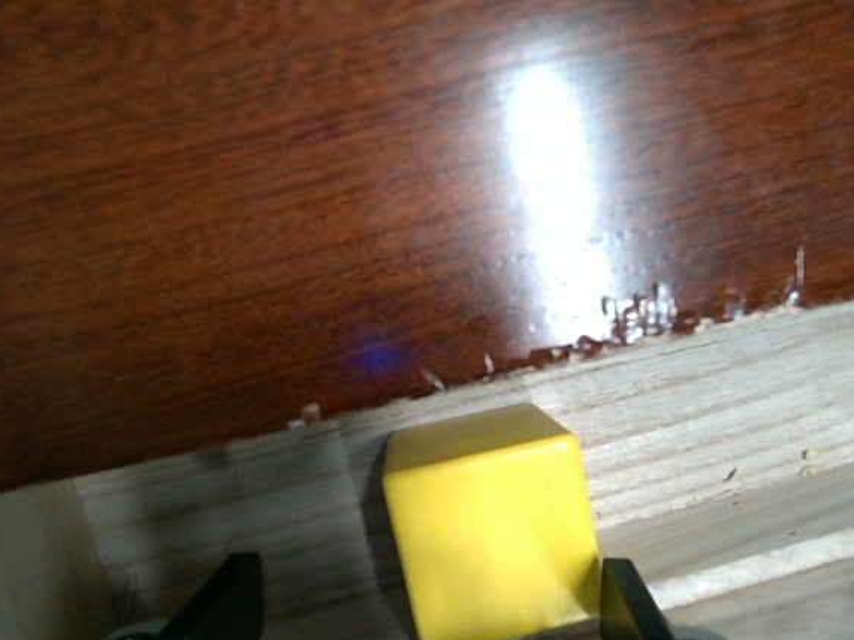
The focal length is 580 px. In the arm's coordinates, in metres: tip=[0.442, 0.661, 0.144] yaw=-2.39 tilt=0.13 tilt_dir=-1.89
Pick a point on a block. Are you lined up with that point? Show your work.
Block: pixel (486, 533)
Going straight down, the gripper lands at: (436, 571)
Error right in the image ≈ 0.012 m
Error up in the image ≈ 0.017 m
Image right, in the arm's axes = (cos(yaw), sin(yaw)) = (cos(-2.39), sin(-2.39)) = (-0.731, -0.683)
Image up, in the arm's axes = (-sin(yaw), cos(yaw)) = (0.683, -0.731)
Move = error right * image right + error up * image up = 0.012 * (-0.731, -0.683) + 0.017 * (0.683, -0.731) = (0.003, -0.021) m
Goal = tip + move = (0.442, 0.661) + (0.003, -0.021) = (0.445, 0.640) m
Length of the move = sqrt(0.003^2 + (-0.021)^2) = 0.021 m
Lined up (within 0.02 m)? 0.021 >= 0.02, so no
